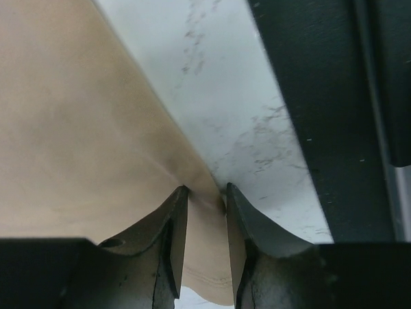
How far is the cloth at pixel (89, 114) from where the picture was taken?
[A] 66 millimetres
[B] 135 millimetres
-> B
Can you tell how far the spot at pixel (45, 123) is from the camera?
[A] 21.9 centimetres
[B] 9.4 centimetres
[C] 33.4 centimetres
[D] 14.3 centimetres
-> D
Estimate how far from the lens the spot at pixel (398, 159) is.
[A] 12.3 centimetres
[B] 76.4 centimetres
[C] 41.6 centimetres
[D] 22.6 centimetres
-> A
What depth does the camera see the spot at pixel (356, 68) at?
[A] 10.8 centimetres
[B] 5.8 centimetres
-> A
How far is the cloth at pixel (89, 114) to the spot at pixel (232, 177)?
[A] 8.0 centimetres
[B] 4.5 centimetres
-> A
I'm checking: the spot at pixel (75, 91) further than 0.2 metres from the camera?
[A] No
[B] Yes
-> A
